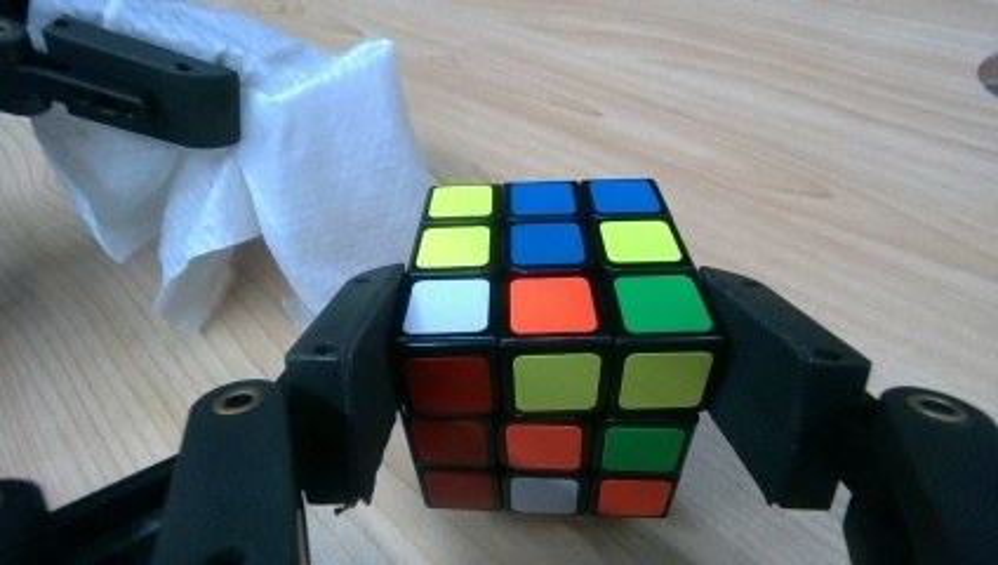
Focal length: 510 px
To bring the tissue into the middle of the view after focusing on the multicoloured puzzle cube near column 559, row 342, should I tell the operator to pan right or left?
left

Cutting the photo along a vertical line between the tissue and the multicoloured puzzle cube near column 559, row 342, which half, right or left, would the tissue end up in?
left

Suppose you skip the multicoloured puzzle cube near column 559, row 342 except when it is nearer the camera than the tissue. Do you skip the multicoloured puzzle cube near column 559, row 342?
no

Sorting items by how far they are from the camera, closest first, does the multicoloured puzzle cube near column 559, row 342 come after the tissue?
no

In standard image coordinates, where y grows downward, which of the multicoloured puzzle cube near column 559, row 342 or the tissue has the larger y value?
the multicoloured puzzle cube

Measuring distance in pixels from the image's bottom edge, which of the multicoloured puzzle cube near column 559, row 342 or the tissue is closer?
the multicoloured puzzle cube

